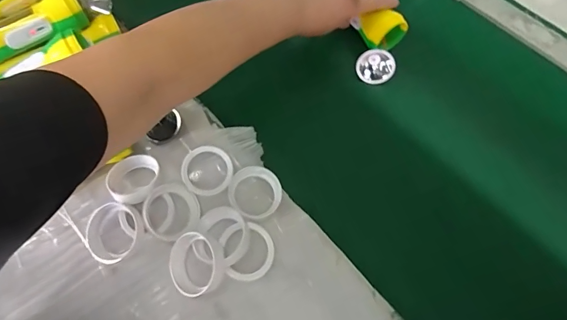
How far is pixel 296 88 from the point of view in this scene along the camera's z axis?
52.2 cm

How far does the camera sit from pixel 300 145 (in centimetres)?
54.7

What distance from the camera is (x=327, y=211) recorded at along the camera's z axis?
1.812 ft

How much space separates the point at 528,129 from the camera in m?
0.513

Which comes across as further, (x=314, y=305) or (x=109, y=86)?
(x=314, y=305)

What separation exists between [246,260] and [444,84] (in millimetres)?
350

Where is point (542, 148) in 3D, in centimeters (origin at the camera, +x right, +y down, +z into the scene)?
(30.8, -1.7, 50.5)

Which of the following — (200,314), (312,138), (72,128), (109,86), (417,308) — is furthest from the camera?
(312,138)

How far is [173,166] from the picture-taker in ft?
1.314

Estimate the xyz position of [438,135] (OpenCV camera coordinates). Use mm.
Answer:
(199, -35, 531)

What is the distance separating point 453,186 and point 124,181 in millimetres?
400

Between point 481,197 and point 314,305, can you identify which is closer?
point 314,305

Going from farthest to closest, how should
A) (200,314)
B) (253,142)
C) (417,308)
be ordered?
1. (417,308)
2. (253,142)
3. (200,314)

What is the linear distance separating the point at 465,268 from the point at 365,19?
0.322 meters

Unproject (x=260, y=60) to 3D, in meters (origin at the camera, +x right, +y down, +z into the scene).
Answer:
(-0.031, -0.130, 0.493)

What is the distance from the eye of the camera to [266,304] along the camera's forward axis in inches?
14.28

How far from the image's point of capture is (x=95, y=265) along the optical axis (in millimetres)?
357

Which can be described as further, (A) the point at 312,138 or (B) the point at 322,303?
(A) the point at 312,138

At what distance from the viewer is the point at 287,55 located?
0.500 m

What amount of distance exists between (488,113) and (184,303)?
43.2cm

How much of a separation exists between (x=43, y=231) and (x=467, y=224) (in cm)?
47.8

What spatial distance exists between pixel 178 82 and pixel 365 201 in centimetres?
33.6

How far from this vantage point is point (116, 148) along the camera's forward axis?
11.85 inches
